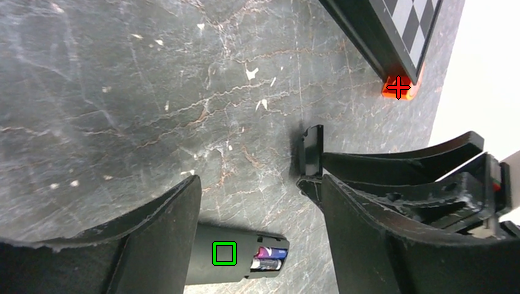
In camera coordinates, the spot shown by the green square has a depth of 182 mm.
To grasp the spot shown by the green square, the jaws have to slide left.
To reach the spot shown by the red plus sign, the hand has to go right.
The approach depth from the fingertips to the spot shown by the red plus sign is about 190 mm.
